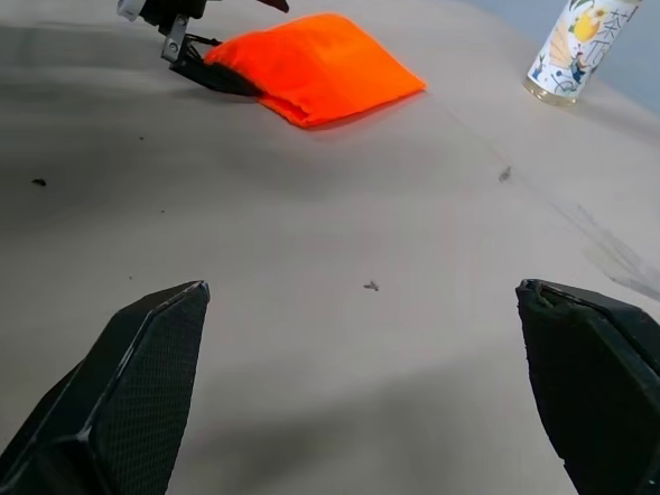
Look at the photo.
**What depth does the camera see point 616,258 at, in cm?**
32.1 cm

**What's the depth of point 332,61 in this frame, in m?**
0.397 m

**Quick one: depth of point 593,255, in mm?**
317 mm

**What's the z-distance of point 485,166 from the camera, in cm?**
37.3 cm

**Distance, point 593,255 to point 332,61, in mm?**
267 mm

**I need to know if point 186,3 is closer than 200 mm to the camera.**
no

